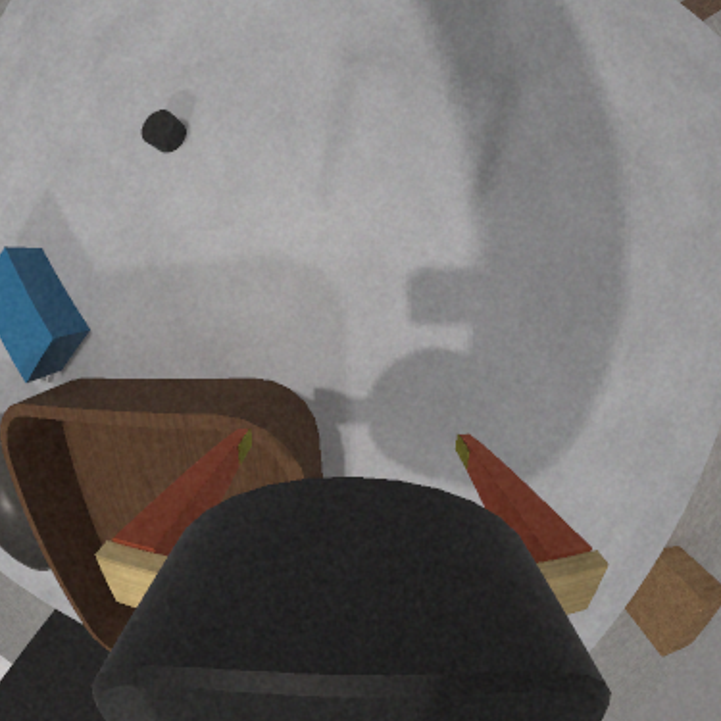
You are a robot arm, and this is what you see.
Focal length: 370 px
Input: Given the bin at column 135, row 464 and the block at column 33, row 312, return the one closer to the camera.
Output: block
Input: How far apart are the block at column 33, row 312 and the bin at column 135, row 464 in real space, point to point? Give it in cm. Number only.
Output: 12.4
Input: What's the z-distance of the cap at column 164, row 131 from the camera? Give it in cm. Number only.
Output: 16.5
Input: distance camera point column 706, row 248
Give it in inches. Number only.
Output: 7.9
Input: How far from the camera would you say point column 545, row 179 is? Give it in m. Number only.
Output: 0.192
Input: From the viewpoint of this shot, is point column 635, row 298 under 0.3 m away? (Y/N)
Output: Y
